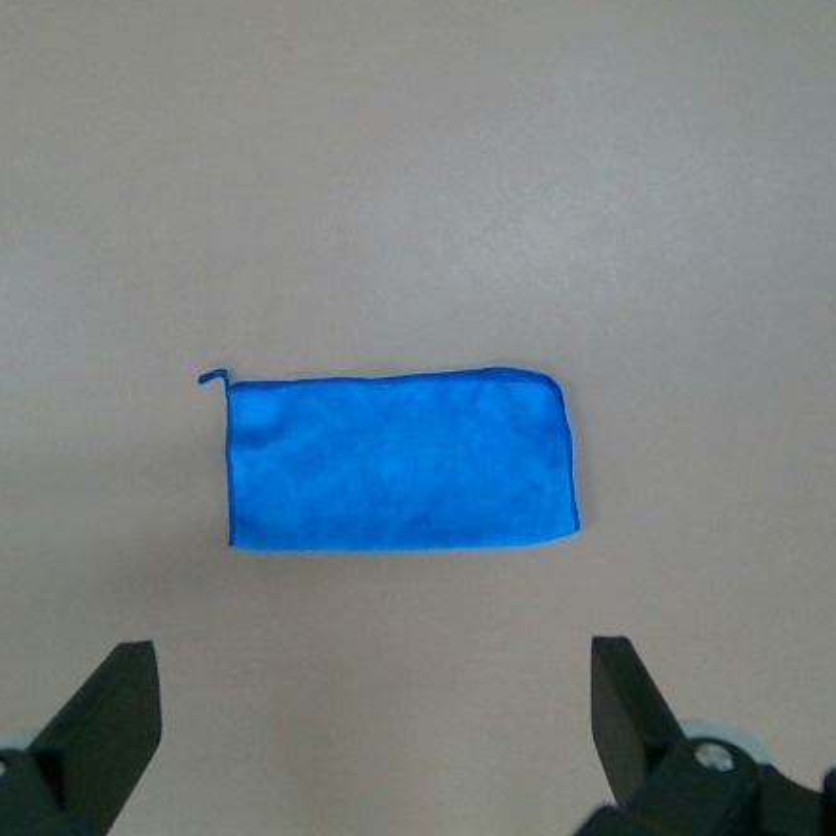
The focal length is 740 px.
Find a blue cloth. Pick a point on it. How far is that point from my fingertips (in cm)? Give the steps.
Where the fingertips would meet: pixel (375, 651), depth ~ 16.4 cm
Blue cloth: pixel (450, 457), depth ~ 61.7 cm
Ahead = object depth - fingertip depth = 61.7 - 16.4 = 45.3 cm
Right of the fingertips ~ 3.3 cm
Down from the fingertips ~ 0.2 cm
Straight-line distance = sqrt(ahead**2 + right**2 + down**2) = sqrt(45.3**2 + 3.3**2 + 0.2**2) = 45.4 cm
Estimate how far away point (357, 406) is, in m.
0.618
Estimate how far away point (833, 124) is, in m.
0.587
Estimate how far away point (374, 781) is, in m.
0.648
